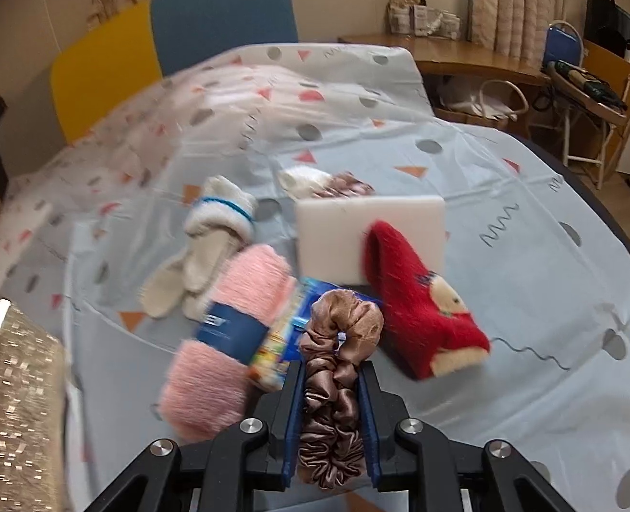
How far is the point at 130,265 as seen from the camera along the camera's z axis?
0.803 ft

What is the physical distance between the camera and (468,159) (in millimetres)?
290

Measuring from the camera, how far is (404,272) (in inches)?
6.13

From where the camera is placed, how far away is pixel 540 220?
224 mm

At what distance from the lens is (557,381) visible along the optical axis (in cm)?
13.3

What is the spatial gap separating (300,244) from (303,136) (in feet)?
0.68

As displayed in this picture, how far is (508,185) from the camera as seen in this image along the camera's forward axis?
0.26 m

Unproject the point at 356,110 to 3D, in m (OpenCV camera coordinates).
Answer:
(0.058, -0.215, 0.393)

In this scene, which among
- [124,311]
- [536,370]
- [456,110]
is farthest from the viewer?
[456,110]

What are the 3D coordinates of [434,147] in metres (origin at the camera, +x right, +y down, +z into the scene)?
(0.138, -0.131, 0.311)

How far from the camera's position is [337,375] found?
101 mm

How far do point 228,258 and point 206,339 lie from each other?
71mm

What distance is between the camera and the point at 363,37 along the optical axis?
84.0 centimetres

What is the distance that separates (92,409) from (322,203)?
24.2 centimetres

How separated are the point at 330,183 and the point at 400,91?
430 millimetres

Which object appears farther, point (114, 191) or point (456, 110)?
point (456, 110)

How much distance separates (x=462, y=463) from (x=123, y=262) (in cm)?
29.9

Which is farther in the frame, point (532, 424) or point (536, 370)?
point (536, 370)

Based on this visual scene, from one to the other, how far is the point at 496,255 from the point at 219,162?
283 millimetres

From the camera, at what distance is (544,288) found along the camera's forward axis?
17.9cm

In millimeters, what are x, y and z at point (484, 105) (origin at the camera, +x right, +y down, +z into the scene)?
(464, -442, 654)

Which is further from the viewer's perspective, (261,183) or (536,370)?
(261,183)

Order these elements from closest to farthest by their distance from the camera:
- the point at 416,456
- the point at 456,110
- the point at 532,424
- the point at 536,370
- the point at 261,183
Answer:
the point at 416,456, the point at 532,424, the point at 536,370, the point at 261,183, the point at 456,110
